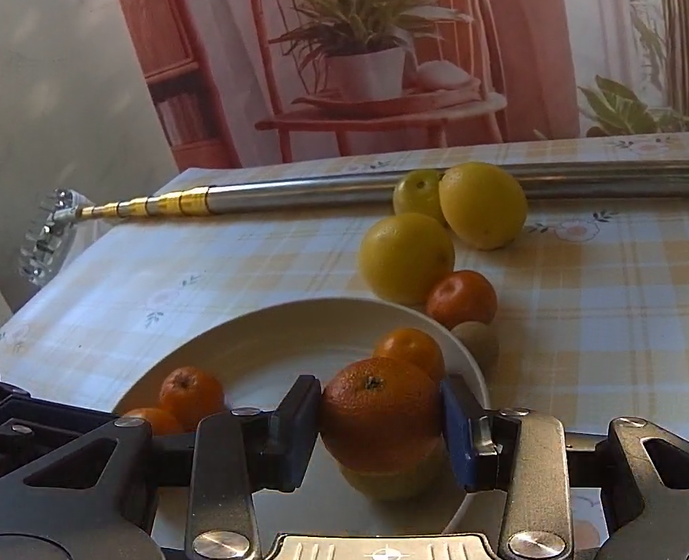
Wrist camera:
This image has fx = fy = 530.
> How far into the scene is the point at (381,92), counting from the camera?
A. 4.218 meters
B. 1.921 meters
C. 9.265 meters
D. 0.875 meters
D.
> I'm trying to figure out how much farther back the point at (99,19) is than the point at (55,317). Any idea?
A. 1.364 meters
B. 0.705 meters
B.
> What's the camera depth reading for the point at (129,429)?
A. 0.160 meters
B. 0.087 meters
B.
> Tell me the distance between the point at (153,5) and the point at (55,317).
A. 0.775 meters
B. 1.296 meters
A.
